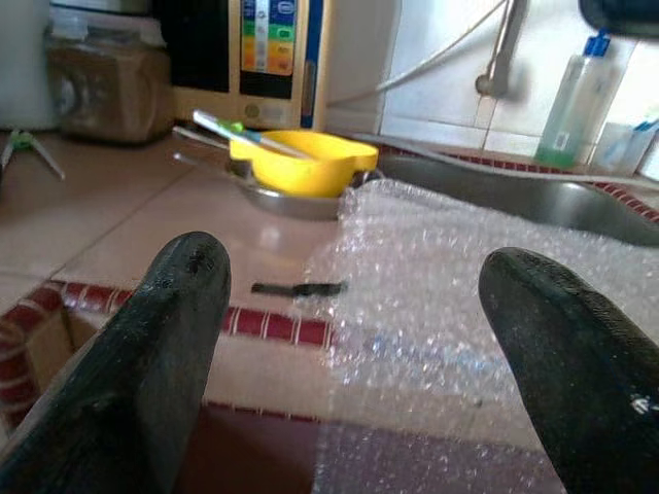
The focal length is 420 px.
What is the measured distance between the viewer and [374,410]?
0.860ft

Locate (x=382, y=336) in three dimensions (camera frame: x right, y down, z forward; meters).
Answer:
(0.032, 0.055, 0.259)

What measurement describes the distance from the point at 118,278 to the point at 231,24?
0.398m

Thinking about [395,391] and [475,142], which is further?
[475,142]

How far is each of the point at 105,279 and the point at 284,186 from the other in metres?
0.171

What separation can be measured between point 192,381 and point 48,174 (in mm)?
444

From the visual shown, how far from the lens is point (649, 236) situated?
1.811 ft

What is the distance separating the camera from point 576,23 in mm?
667

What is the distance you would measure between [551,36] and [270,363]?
710 mm

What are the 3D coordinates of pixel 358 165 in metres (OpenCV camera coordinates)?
(0.028, -0.081, 0.411)

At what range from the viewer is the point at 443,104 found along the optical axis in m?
0.731

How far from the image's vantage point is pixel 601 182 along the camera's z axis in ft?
2.184

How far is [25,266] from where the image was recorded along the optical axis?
29.4 centimetres

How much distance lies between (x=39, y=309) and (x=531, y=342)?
28.6 centimetres

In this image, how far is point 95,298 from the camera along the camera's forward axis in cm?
27.6

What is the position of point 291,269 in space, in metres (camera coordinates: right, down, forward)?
(-0.030, 0.017, 0.327)

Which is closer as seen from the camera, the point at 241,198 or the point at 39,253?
the point at 39,253

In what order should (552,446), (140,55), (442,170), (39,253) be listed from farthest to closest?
(442,170) > (140,55) > (39,253) > (552,446)

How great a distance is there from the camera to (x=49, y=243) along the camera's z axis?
32.1 centimetres

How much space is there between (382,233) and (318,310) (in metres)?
0.089

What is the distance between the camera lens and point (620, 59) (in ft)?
2.258

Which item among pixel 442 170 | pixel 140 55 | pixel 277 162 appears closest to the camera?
pixel 277 162

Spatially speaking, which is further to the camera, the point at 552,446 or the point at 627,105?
the point at 627,105
